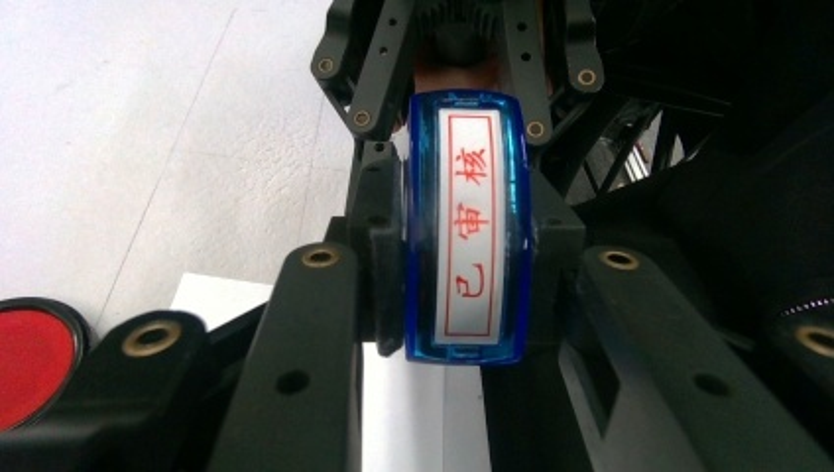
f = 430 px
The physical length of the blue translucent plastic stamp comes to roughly 0.058 metres.
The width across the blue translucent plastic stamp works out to 0.025 metres.
